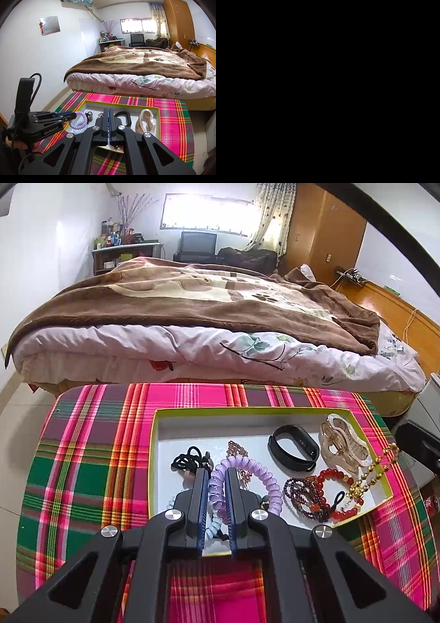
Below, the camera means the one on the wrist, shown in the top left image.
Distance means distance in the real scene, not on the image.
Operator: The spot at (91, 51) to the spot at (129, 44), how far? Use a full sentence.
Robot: Taking depth into account, the spot at (91, 51) and the spot at (129, 44) are 118.1 centimeters apart.
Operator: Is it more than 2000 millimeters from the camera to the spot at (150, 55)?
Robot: no
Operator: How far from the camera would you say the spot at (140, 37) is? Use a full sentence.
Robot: Looking through the camera, the spot at (140, 37) is about 201.7 centimeters away.
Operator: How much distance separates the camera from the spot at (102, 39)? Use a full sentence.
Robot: The depth of the spot at (102, 39) is 231.7 centimeters.
